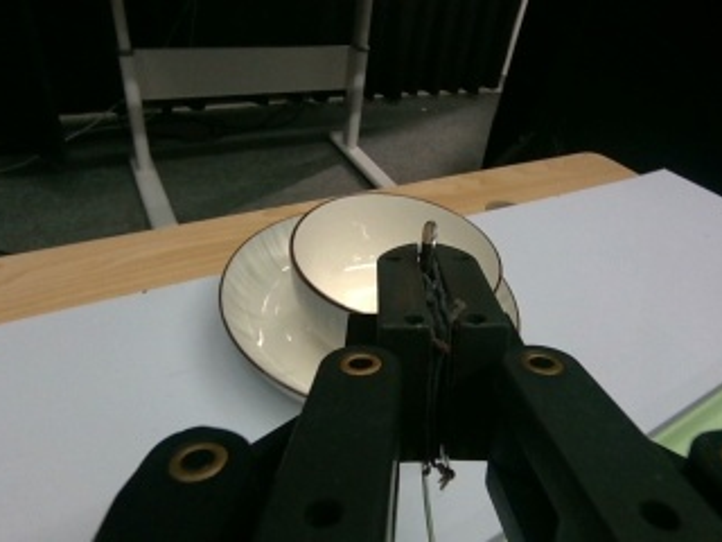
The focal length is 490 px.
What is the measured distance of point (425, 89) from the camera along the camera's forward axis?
2.432 metres

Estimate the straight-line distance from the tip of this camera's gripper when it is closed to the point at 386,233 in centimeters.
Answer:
19.5

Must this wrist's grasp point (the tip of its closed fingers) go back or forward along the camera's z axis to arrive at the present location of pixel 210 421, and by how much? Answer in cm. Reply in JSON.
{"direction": "forward", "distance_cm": 14.0}

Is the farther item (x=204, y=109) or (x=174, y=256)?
(x=204, y=109)

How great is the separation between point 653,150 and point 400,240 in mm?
1066

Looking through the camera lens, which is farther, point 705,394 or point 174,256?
point 174,256

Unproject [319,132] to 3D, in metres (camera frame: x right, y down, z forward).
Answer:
(-0.173, -0.580, 2.044)

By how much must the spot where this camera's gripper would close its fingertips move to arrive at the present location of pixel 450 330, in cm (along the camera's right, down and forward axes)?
(0.1, 0.4, -2.9)

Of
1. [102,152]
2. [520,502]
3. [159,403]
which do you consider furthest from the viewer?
[102,152]

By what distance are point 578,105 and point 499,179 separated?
0.944 metres

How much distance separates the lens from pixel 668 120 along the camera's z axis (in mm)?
1053

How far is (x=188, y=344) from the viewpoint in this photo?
0.289m

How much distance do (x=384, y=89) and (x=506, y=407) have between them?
7.935ft

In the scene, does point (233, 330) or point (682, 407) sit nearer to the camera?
point (233, 330)

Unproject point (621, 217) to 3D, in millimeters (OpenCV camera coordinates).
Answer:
(259, -53, 476)

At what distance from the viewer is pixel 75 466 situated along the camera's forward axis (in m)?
0.226

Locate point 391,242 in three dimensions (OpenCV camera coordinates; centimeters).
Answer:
(1.9, -1.8, 30.5)

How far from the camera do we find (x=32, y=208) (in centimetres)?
141.3

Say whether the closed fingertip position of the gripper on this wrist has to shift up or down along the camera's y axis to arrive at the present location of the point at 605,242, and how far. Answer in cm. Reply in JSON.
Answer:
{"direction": "up", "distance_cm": 3.2}

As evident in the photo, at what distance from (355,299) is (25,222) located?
142.0cm

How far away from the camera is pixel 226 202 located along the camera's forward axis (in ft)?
5.076

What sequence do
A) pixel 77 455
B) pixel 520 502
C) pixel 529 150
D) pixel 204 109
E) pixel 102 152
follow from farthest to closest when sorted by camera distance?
1. pixel 204 109
2. pixel 102 152
3. pixel 529 150
4. pixel 77 455
5. pixel 520 502

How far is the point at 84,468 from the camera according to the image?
22.5 cm

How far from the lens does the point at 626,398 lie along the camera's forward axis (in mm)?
295

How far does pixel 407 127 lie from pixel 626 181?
1701mm

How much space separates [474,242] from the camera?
282 millimetres

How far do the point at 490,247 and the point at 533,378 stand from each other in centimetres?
21.3
